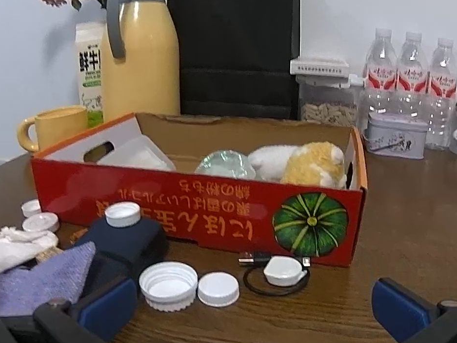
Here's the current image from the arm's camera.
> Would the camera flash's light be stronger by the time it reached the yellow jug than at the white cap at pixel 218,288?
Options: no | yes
no
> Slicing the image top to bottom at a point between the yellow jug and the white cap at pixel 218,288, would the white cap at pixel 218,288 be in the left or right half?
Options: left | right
right
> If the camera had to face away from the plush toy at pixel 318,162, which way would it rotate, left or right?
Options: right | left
left
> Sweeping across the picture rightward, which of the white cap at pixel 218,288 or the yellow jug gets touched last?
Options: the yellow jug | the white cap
the white cap
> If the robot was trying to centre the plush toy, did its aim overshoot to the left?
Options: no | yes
yes
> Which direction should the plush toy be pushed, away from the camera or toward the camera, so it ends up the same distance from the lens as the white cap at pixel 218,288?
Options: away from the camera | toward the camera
toward the camera
